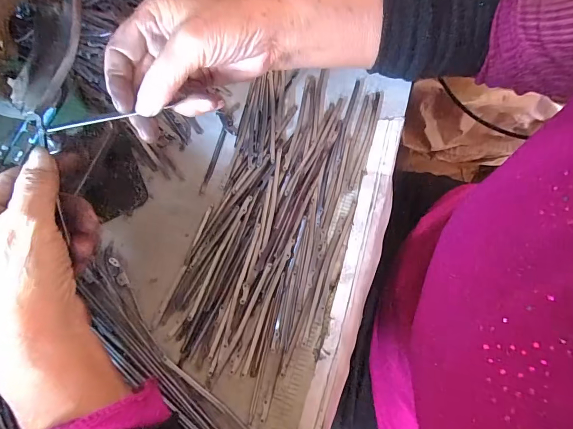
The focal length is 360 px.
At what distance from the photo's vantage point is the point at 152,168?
292 millimetres

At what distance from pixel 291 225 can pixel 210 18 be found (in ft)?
0.48

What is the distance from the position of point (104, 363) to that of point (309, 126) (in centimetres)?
22.5

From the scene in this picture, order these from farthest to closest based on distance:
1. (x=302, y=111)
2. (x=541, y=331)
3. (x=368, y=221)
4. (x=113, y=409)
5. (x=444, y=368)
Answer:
1. (x=302, y=111)
2. (x=368, y=221)
3. (x=444, y=368)
4. (x=541, y=331)
5. (x=113, y=409)

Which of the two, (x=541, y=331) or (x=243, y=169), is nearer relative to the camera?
(x=541, y=331)

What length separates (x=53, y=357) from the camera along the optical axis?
15.7 centimetres

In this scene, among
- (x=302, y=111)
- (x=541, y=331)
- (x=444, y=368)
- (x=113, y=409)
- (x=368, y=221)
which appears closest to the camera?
(x=113, y=409)

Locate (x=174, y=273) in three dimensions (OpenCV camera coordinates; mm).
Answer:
(-83, 43, 263)

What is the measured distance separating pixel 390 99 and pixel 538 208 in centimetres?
15.0

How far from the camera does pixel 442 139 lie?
1.868 feet

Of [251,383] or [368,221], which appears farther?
[368,221]

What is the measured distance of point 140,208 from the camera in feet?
0.92

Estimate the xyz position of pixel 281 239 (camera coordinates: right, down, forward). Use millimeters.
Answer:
(-4, 19, 261)

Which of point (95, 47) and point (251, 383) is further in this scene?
point (95, 47)

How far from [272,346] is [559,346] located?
6.36 inches

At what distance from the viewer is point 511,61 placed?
284 millimetres

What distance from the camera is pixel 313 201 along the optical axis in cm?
27.6

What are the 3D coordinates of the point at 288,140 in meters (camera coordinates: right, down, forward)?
(0.002, -0.062, 0.299)

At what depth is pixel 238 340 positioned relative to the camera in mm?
243

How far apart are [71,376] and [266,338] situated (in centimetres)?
11.9

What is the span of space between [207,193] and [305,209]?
8.0 cm

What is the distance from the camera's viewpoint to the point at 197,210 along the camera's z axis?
0.28m

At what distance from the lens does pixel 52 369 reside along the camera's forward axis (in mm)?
155
